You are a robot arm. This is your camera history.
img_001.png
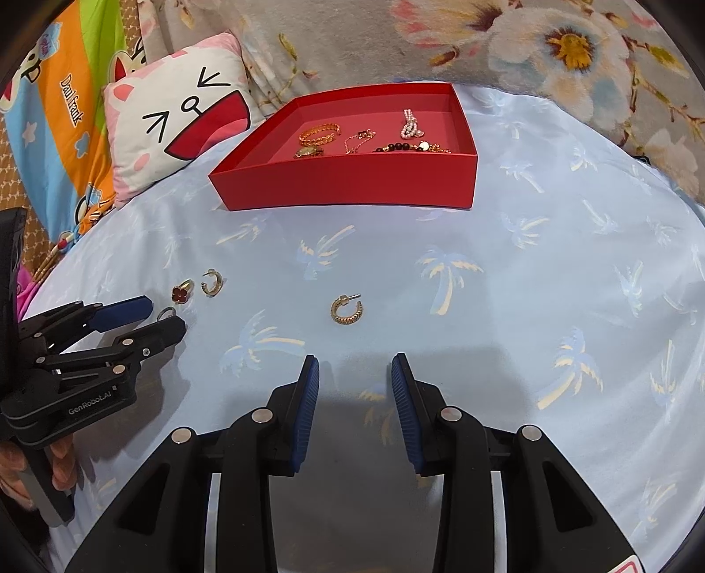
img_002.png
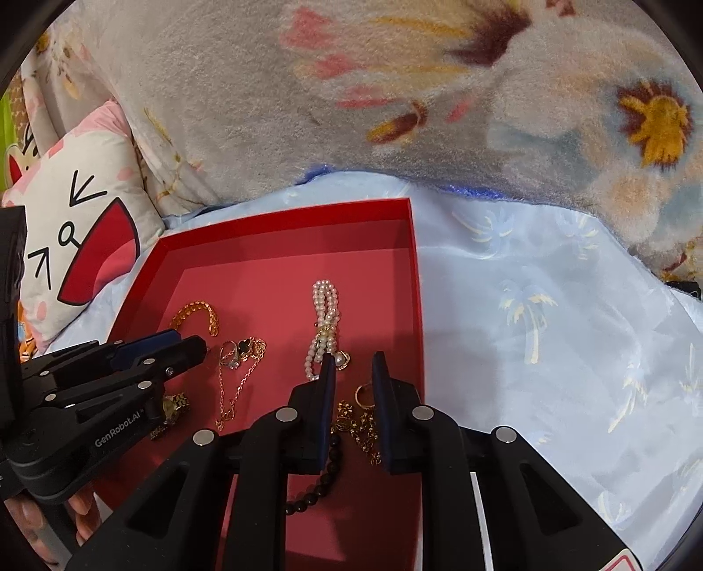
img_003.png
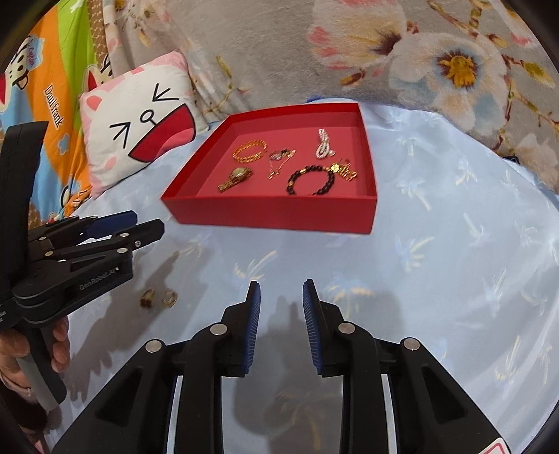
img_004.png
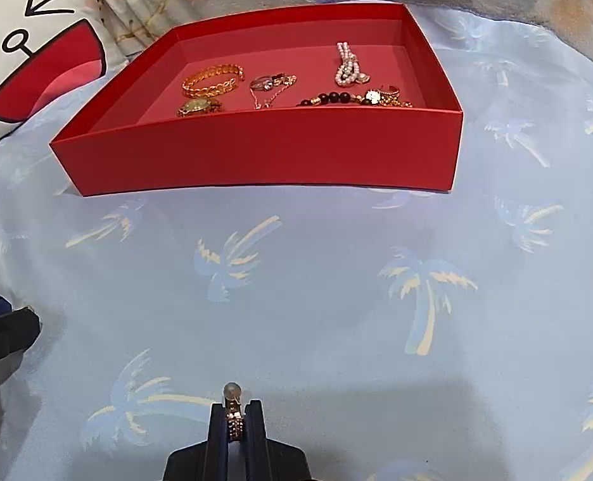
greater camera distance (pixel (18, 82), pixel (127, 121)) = pixel (18, 82)
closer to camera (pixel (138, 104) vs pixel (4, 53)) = pixel (138, 104)
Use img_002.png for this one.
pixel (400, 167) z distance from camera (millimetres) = 203
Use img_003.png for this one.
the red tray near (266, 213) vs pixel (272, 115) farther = pixel (272, 115)
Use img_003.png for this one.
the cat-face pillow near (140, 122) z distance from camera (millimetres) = 388
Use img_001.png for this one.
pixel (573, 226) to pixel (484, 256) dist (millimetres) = 102
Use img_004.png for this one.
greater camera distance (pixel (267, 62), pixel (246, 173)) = pixel (267, 62)
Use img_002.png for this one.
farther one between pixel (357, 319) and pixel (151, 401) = pixel (357, 319)
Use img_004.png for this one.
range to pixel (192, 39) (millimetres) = 384
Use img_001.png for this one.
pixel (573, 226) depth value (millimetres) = 170
